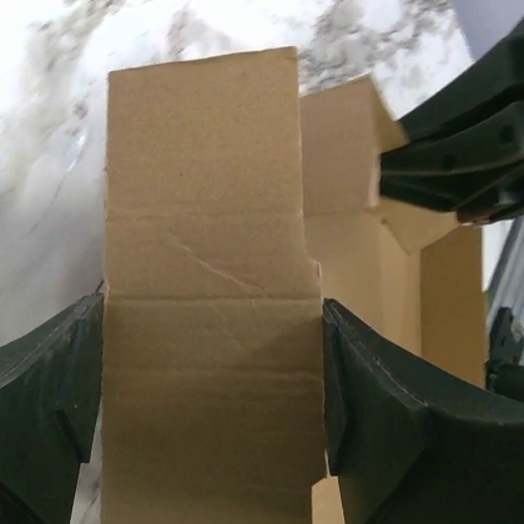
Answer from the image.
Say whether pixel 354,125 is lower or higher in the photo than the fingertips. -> In the photo, pixel 354,125 appears higher than the fingertips.
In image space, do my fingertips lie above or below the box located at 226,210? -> The fingertips appear below the box located at 226,210 in the 2D image.
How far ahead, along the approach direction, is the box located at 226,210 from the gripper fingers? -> That'd be 14mm.
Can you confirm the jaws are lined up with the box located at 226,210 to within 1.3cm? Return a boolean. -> False
